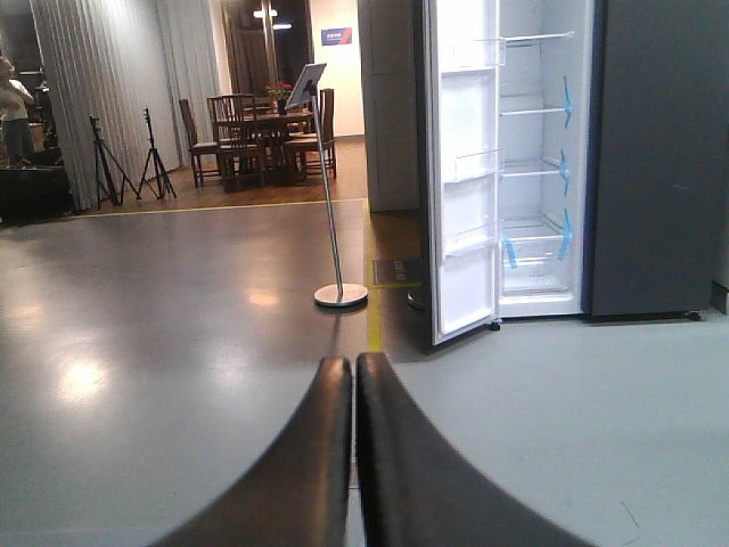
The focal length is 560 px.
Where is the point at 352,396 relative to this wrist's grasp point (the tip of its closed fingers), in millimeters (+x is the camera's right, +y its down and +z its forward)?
(0, -4, -22)

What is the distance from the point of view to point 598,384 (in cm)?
187.2

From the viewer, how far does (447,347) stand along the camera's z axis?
2211mm

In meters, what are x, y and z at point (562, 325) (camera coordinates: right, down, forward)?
(0.863, 0.314, 2.325)

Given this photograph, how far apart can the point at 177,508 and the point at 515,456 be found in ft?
2.972

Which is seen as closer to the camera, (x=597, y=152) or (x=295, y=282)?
(x=597, y=152)

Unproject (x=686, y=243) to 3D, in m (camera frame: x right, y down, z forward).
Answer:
(1.299, -0.022, 2.208)

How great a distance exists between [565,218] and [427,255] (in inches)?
29.41

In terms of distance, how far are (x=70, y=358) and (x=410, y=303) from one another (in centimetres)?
151.0

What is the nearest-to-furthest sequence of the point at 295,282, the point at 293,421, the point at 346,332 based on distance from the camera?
the point at 293,421
the point at 346,332
the point at 295,282

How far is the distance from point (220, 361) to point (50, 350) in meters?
0.845

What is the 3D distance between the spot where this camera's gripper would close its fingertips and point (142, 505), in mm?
1600

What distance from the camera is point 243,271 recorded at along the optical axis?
11.136ft

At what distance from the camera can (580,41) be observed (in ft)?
6.961

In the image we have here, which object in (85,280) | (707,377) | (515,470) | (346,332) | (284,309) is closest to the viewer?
(515,470)

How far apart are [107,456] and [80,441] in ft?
0.508

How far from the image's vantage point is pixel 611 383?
6.149 ft

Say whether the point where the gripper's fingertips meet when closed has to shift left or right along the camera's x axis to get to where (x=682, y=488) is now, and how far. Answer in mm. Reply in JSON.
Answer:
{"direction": "right", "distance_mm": 810}

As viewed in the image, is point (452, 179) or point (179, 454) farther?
point (452, 179)

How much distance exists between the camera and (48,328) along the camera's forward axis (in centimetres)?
275.6

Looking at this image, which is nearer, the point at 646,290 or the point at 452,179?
the point at 452,179

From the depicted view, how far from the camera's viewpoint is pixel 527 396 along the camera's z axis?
1834 millimetres

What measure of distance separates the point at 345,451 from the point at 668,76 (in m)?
2.349

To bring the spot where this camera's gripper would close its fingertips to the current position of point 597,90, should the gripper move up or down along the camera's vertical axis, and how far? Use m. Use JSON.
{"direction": "up", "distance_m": 0.615}

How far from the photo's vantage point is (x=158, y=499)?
150.2cm

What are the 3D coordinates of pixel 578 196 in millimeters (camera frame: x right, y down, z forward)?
(900, -208, 2252)

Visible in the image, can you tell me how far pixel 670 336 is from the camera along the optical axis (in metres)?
2.154
